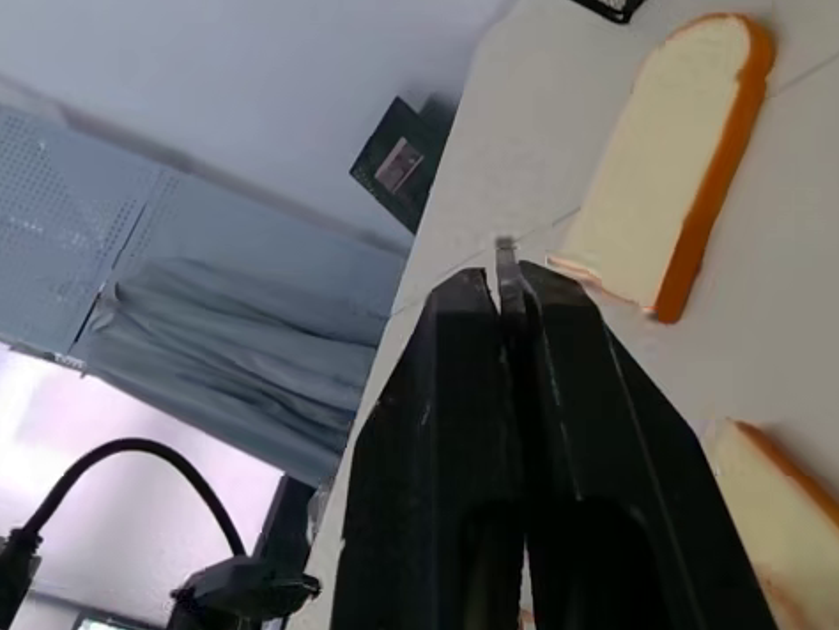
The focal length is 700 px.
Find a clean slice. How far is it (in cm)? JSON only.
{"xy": [671, 160], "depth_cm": 29.8}
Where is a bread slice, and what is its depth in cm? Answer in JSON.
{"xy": [822, 549], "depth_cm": 16.3}
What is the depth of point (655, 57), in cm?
35.2
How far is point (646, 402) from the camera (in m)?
0.068
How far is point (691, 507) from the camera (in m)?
0.060
